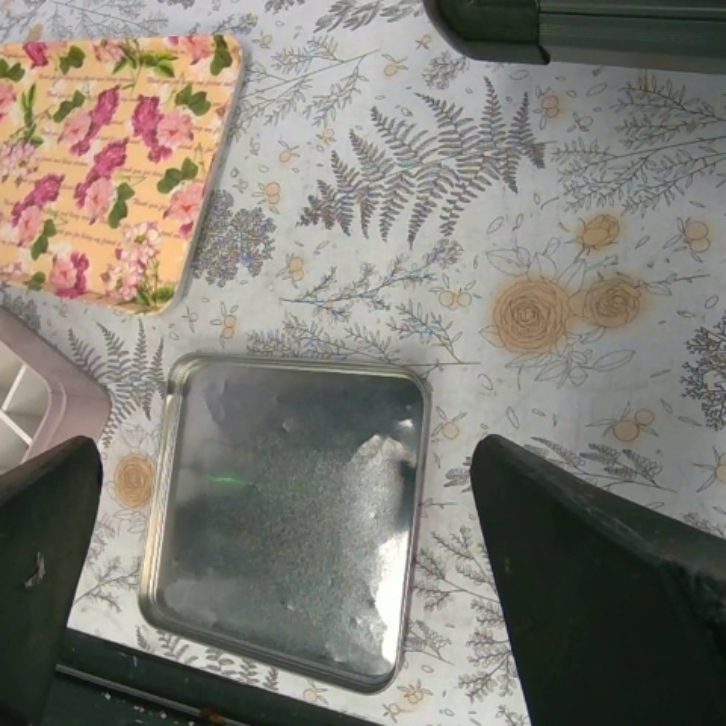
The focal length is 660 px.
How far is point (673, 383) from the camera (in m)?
0.323
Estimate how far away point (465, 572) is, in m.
0.356
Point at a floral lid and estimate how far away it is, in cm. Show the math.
Position in the image: (102, 112)
Opposite edges: (51, 292), (120, 41)
Apparent size = sqrt((120 - 51)^2 + (292 - 41)^2) = 260 px
Actual size: about 21.5 cm
Distance from the camera = focal length * actual size / apparent size = 660 * 21.5 / 260 = 54.6 cm
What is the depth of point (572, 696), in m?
0.097
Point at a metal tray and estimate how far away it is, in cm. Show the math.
Position in the image: (294, 434)
Opposite edges: (265, 661), (306, 362)
Apparent size = sqrt((306 - 265)^2 + (661 - 362)^2) = 302 px
Actual size: about 18.8 cm
Distance from the camera = focal length * actual size / apparent size = 660 * 18.8 / 302 = 41.1 cm
